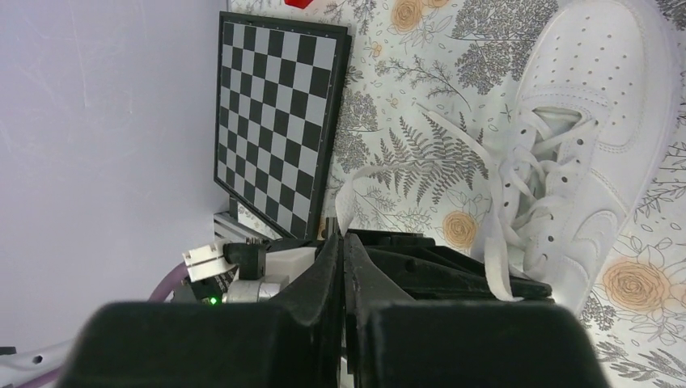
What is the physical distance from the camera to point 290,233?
548mm

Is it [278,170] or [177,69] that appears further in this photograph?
[177,69]

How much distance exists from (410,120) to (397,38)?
0.09 m

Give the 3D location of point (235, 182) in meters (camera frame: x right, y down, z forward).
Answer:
(-0.207, -0.029, 0.651)

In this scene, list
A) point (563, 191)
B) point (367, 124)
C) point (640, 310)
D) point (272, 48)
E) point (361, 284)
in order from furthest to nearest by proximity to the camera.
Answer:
point (272, 48) > point (367, 124) > point (640, 310) > point (563, 191) > point (361, 284)

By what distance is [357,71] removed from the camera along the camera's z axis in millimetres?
430

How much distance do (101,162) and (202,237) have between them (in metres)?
0.25

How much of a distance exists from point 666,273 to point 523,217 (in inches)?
5.20

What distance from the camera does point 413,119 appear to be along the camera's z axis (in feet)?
1.27

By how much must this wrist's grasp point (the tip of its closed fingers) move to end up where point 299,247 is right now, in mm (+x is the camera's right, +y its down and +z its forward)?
(-34, 19, 114)

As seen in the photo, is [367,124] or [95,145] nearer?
[367,124]

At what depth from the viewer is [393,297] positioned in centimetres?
8.0

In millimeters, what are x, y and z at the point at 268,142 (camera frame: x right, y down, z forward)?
(-123, -87, 552)

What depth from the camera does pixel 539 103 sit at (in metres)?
0.23

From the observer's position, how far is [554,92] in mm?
229

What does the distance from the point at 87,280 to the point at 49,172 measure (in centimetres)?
20.5

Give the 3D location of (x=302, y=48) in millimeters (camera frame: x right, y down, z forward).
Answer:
(-59, -199, 465)

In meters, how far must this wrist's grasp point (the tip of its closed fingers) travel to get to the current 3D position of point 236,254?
0.06

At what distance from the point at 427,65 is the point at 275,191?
1.002 ft

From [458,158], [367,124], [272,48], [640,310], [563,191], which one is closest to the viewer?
[563,191]

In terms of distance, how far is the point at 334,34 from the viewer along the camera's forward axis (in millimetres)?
421

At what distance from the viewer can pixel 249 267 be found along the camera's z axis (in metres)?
0.17

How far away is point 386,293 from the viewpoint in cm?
8.4

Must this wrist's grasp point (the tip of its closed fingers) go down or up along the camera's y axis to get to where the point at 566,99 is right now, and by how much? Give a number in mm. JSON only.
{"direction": "up", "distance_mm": 82}

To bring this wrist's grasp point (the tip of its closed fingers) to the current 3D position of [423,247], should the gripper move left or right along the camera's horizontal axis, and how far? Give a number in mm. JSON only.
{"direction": "right", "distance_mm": 54}

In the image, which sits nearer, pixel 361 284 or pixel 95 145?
pixel 361 284

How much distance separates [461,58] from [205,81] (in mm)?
549
